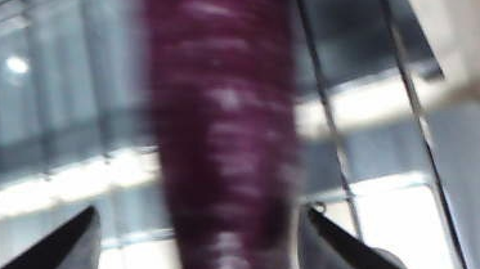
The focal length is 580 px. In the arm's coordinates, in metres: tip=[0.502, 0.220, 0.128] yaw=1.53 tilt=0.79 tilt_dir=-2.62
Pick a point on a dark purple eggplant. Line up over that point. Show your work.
Dark purple eggplant: pixel (211, 125)
Where the gripper would land: (202, 220)
Gap right in the image: about 0.009 m
Gap up in the image: about 0.018 m
Image right, in the arm's axes = (cos(yaw), sin(yaw)) = (cos(1.53), sin(1.53)) = (0.041, 0.999)
Image up, in the arm's axes = (-sin(yaw), cos(yaw)) = (-0.999, 0.041)
Move = gap right * image right + gap up * image up = 0.009 * (0.041, 0.999) + 0.018 * (-0.999, 0.041) = (-0.018, 0.010) m
New position = tip + move = (0.502, 0.220) + (-0.018, 0.010) = (0.484, 0.230) m
Length of the move = sqrt((-0.018)^2 + 0.010^2) = 0.021 m
Lined up before moving (within 0.02 m)? 0.021 >= 0.02, so no
